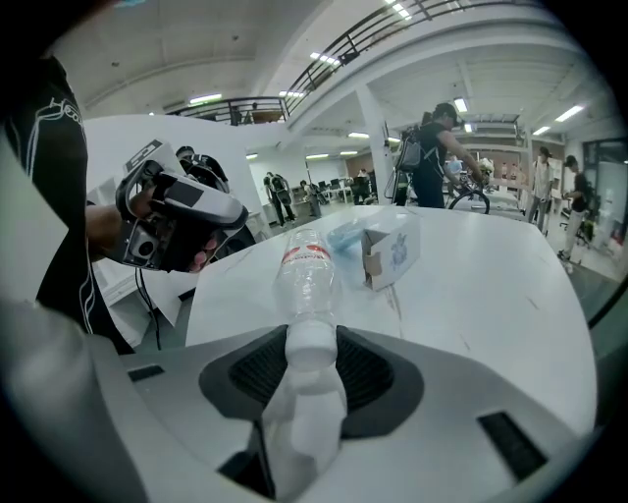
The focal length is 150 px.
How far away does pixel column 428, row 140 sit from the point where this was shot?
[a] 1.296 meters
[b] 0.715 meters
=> [b]
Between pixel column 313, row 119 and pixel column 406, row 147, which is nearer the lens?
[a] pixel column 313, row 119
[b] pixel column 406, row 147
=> [b]
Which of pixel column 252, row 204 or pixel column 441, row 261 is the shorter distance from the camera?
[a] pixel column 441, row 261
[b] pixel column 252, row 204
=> [a]
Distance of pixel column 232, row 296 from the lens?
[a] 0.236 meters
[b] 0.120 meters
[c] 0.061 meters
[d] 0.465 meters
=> [a]
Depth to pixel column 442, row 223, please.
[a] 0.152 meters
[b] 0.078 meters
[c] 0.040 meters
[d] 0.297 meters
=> [d]
